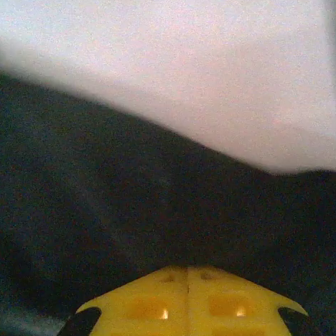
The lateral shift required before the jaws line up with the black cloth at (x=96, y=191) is 3.0 centimeters left.
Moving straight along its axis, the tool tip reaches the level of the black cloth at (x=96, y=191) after 1.1 centimeters.
